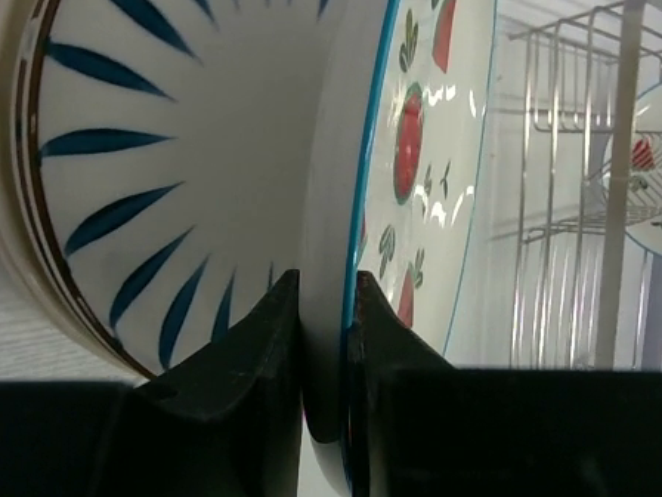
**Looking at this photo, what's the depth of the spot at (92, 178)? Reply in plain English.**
From the viewpoint of this photo, the spot at (92, 178) is 17 cm away.

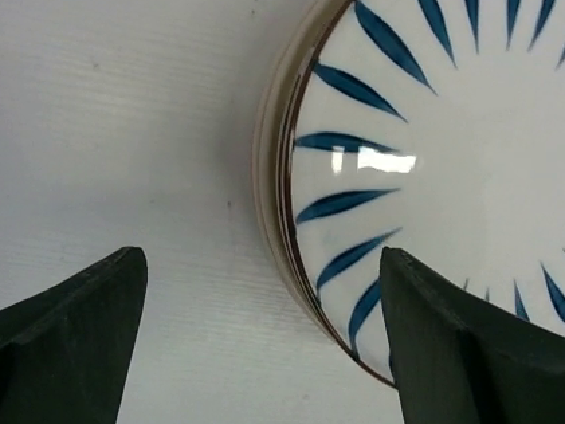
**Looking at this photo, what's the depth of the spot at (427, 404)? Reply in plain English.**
From the viewpoint of this photo, the spot at (427, 404) is 10 cm away.

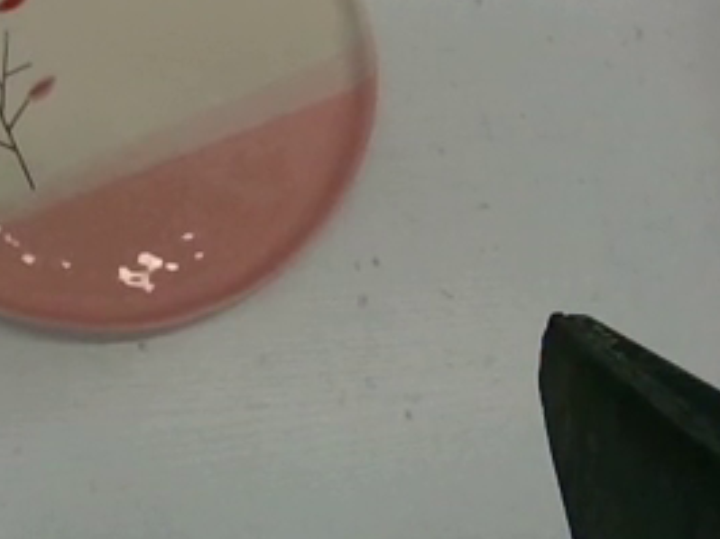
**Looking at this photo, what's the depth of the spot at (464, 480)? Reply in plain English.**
From the viewpoint of this photo, the spot at (464, 480) is 39 cm away.

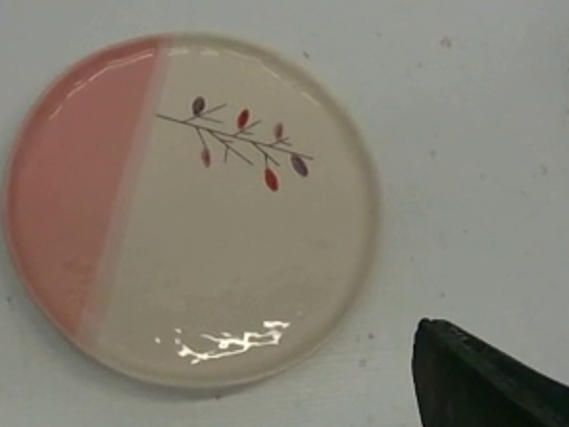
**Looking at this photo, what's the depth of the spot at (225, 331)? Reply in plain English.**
From the viewpoint of this photo, the spot at (225, 331) is 40 cm away.

